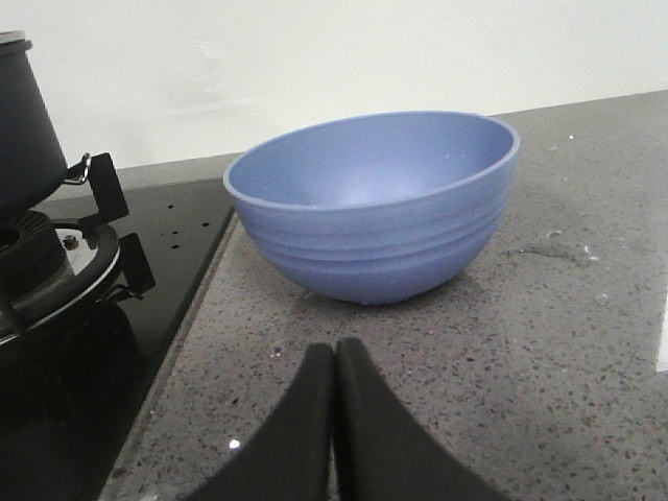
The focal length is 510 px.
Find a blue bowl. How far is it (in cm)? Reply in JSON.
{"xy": [376, 205], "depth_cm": 20.3}
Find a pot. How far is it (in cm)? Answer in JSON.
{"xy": [24, 130], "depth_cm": 28.0}
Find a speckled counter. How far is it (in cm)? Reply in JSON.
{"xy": [522, 344], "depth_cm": 22.5}
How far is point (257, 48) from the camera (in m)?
0.54
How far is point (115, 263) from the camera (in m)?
0.34
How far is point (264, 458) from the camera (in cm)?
7.0
